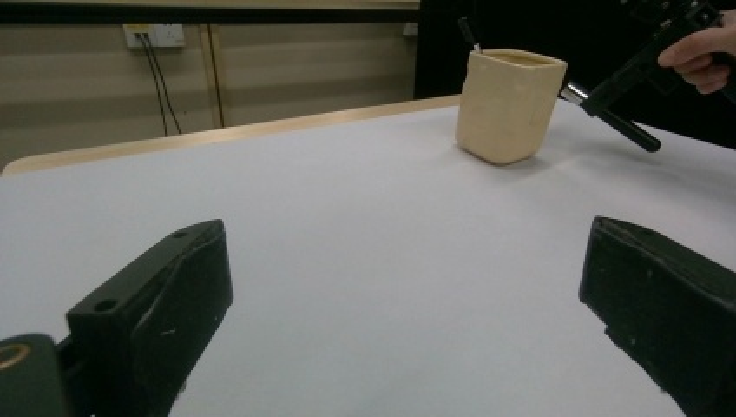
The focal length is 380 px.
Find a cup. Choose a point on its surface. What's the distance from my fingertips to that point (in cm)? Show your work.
Where the fingertips would meet: at (402, 230), depth ≈ 11.2 cm
Cup: at (507, 105), depth ≈ 37.8 cm
Ahead = object depth − fingertip depth = 37.8 − 11.2 = 26.6 cm
Right of the fingertips ≈ 13.1 cm
Down from the fingertips ≈ -11.1 cm
Distance = √(ahead² + right² + down²) = √(26.6² + 13.1² + (-11.1)²) = 31.7 cm
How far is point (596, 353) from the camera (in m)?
0.215
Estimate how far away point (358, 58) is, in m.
1.686
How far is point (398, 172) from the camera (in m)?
0.390
